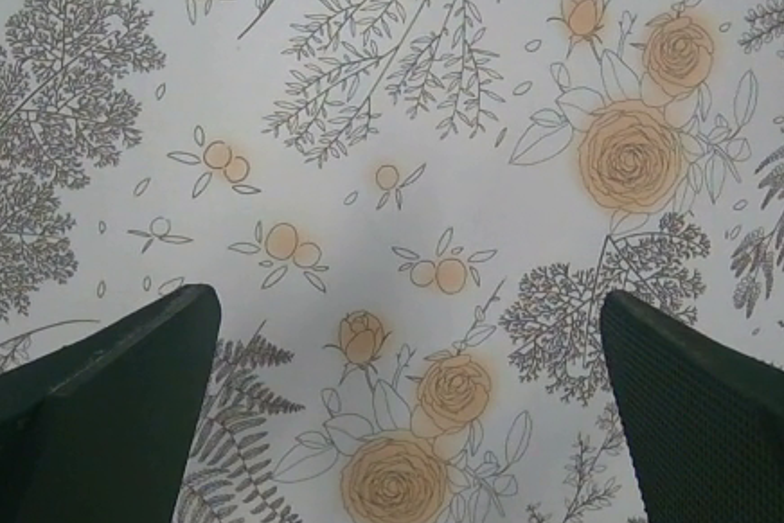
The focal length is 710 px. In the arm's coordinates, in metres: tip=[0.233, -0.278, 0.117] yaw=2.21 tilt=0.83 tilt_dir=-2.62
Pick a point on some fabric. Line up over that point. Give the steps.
Fabric: pixel (421, 67)
Spot straight below the gripper: (372, 255)
Gap right in the image ≈ 0.016 m
Gap up in the image ≈ 0.065 m
Image right, in the arm's axes = (cos(yaw), sin(yaw)) = (cos(2.21), sin(2.21)) = (-0.597, 0.803)
Image up, in the arm's axes = (-sin(yaw), cos(yaw)) = (-0.803, -0.597)
Move = gap right * image right + gap up * image up = 0.016 * (-0.597, 0.803) + 0.065 * (-0.803, -0.597) = (-0.062, -0.026) m
Target = tip + move = (0.233, -0.278) + (-0.062, -0.026) = (0.171, -0.304) m
Distance to move = sqrt((-0.062)^2 + (-0.026)^2) = 0.067 m
Lined up before the move (within 0.02 m)? 0.067 >= 0.02, so no
